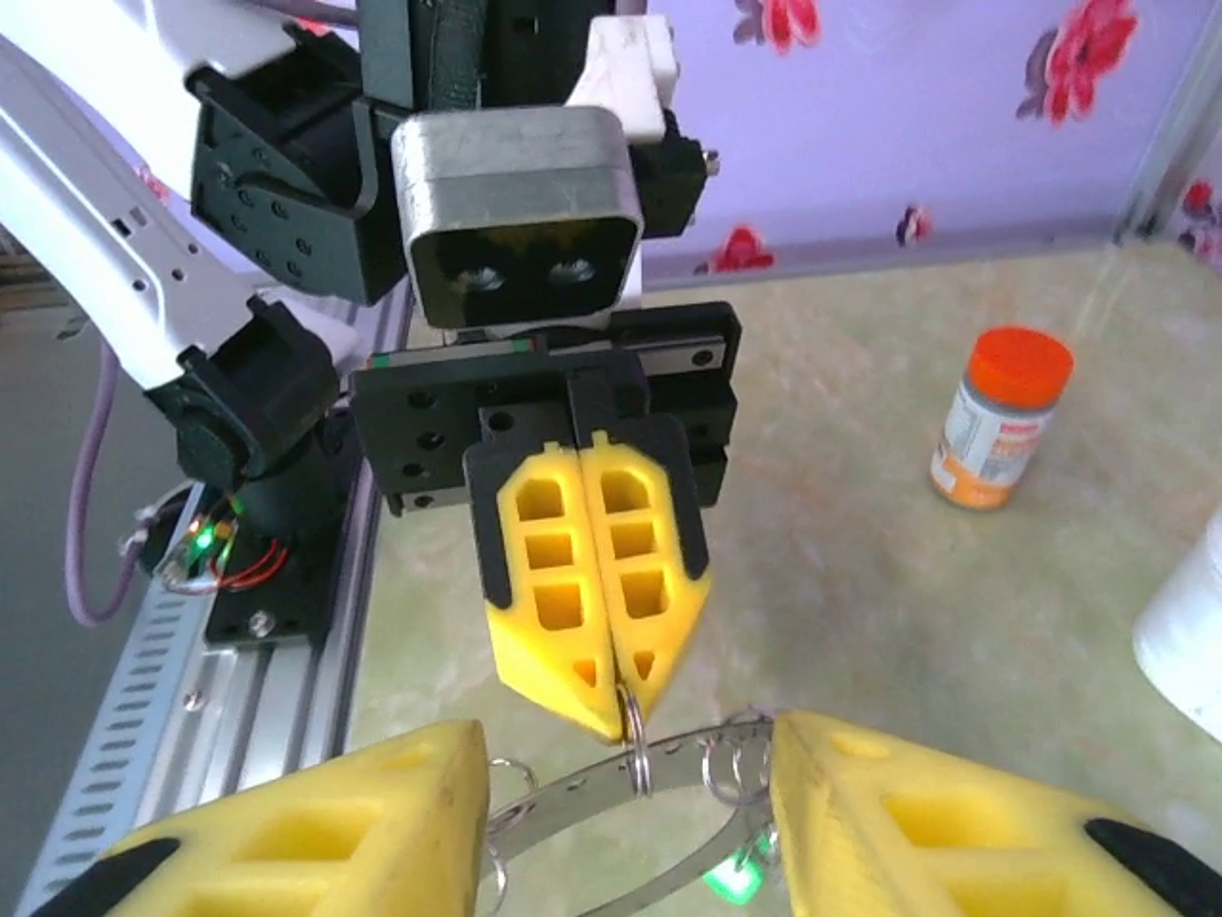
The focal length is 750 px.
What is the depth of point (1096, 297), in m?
0.63
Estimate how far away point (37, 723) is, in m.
0.40
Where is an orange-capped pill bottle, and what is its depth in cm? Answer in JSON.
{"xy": [1020, 367], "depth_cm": 40.4}
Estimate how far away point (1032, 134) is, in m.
0.69
